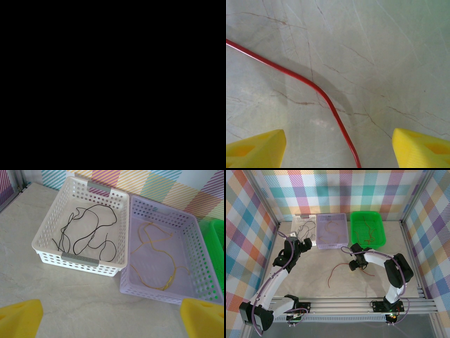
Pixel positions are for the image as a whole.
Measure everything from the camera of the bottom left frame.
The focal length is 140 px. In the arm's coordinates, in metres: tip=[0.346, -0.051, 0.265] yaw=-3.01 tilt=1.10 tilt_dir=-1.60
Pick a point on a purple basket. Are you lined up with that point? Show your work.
Purple basket: pixel (154, 291)
Where the gripper would land if lowered vertically: (77, 337)
Error right in the picture ≈ 0.145 m
Error up in the picture ≈ 0.083 m
Picture right, in the arm's axes = (cos(yaw), sin(yaw)) = (cos(-3.01), sin(-3.01)) = (-0.991, -0.131)
Picture up, in the arm's axes = (-sin(yaw), cos(yaw)) = (0.131, -0.991)
Move = error right * picture right + error up * picture up = 0.145 * (-0.991, -0.131) + 0.083 * (0.131, -0.991) = (-0.133, -0.101) m
New position = tip + move = (0.346, -0.051) + (-0.133, -0.101) = (0.213, -0.152) m
Distance to move = sqrt((-0.133)^2 + (-0.101)^2) = 0.167 m
Lined up (within 0.02 m)? 0.167 >= 0.02, so no
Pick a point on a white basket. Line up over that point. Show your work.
White basket: pixel (80, 259)
Where the gripper would land if lowered vertically: (77, 337)
Error right in the picture ≈ -0.019 m, ignoring height (the point only appears right of the landing spot because of the viewpoint)
Error up in the picture ≈ 0.135 m
Picture right, in the arm's axes = (cos(yaw), sin(yaw)) = (cos(-3.01), sin(-3.01)) = (-0.991, -0.131)
Picture up, in the arm's axes = (-sin(yaw), cos(yaw)) = (0.131, -0.991)
Move = error right * picture right + error up * picture up = -0.019 * (-0.991, -0.131) + 0.135 * (0.131, -0.991) = (0.037, -0.131) m
New position = tip + move = (0.346, -0.051) + (0.037, -0.131) = (0.383, -0.182) m
Distance to move = sqrt(0.037^2 + (-0.131)^2) = 0.136 m
Lined up before the move (within 0.02 m)? 0.136 >= 0.02, so no
